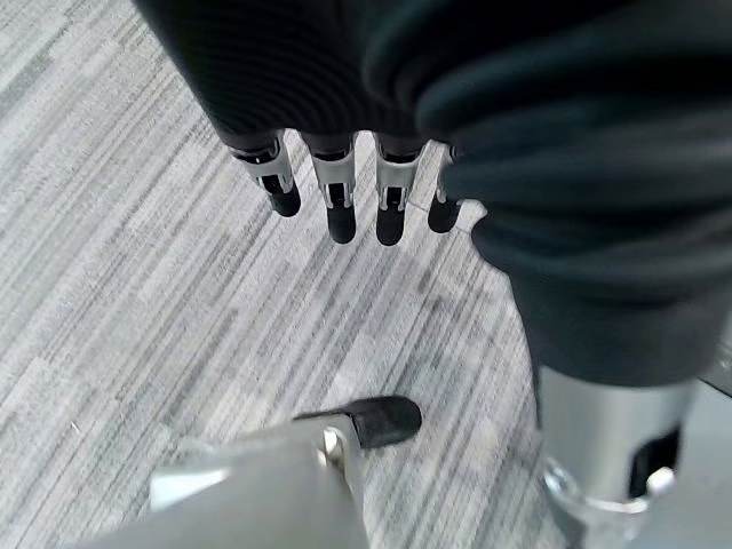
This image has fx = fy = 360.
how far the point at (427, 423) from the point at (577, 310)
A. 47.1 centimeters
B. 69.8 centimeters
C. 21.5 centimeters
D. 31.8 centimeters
A
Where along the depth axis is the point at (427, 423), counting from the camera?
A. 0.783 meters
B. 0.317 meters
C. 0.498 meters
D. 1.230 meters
C
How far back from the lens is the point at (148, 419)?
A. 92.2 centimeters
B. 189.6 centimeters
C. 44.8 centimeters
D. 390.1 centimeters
C
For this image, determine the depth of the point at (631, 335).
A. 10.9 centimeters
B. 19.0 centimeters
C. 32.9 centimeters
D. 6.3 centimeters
D
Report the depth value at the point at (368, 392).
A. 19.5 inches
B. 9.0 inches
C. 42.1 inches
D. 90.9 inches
A
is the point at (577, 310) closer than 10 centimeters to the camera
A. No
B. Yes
B
